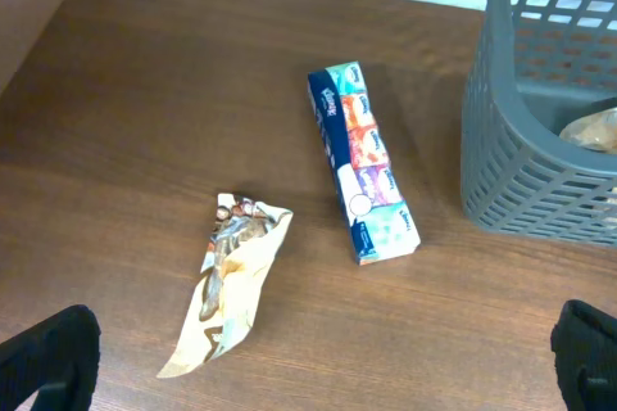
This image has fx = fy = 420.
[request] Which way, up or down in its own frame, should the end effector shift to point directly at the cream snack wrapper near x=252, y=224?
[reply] down
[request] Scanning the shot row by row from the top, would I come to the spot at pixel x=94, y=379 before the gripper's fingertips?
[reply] no
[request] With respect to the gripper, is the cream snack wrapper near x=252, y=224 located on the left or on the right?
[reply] left
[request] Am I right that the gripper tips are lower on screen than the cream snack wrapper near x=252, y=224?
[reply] yes
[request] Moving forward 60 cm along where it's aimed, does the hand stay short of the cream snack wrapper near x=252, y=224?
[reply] no
